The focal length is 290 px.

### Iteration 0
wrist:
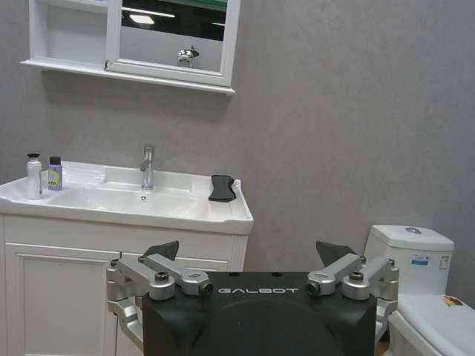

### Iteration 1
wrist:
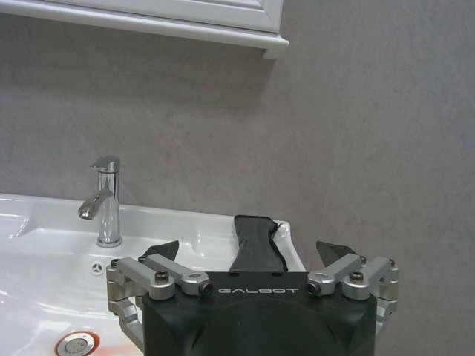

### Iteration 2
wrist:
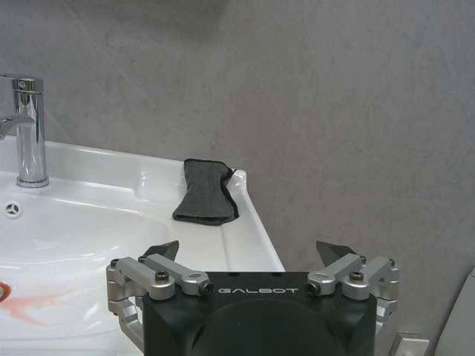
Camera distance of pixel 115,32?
Around 53cm.

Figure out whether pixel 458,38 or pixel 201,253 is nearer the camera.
Pixel 201,253.

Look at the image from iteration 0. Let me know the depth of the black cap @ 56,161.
Around 101cm.

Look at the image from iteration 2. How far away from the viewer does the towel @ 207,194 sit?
Around 50cm.

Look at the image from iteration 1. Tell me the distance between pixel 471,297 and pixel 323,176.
Around 52cm.

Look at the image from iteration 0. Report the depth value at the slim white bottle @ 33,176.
Around 90cm.

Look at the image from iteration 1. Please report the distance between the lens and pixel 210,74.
Around 61cm.

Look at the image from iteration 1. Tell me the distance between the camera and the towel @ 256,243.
Around 58cm.

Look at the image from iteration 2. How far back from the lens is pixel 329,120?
Around 62cm.

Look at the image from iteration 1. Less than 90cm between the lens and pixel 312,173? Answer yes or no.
Yes.

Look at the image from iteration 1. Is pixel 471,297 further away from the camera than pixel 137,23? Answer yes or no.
Yes.

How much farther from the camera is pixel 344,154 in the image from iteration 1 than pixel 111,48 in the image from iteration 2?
13cm.

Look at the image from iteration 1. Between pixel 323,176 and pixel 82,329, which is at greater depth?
Pixel 323,176.

